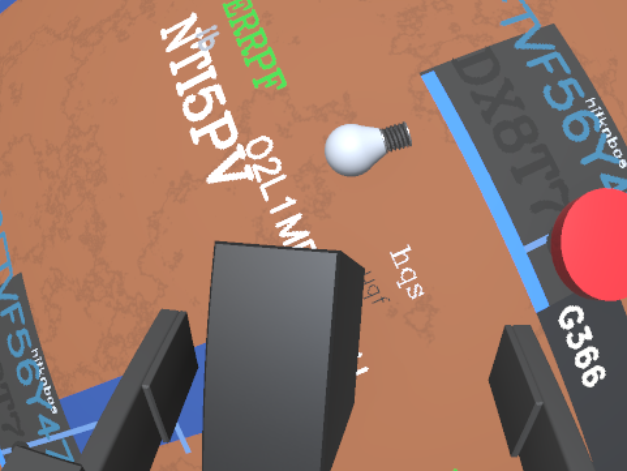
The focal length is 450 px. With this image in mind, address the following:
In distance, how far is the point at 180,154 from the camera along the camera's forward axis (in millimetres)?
220

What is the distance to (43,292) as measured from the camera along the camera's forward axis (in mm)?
227

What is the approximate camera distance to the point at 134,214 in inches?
8.69

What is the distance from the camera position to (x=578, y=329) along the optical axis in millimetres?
176

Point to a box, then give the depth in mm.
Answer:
(279, 363), 104 mm

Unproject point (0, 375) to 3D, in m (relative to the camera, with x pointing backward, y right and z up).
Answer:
(-0.228, -0.199, -0.088)

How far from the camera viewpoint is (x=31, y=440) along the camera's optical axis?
21.9cm

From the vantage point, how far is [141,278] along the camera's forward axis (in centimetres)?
21.6

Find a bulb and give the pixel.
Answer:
(363, 146)

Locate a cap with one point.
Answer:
[604,245]

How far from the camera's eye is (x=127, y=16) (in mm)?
240

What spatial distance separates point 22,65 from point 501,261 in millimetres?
323

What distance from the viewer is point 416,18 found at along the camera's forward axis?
20.7cm

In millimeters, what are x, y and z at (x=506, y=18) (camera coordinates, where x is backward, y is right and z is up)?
(-199, 99, 113)
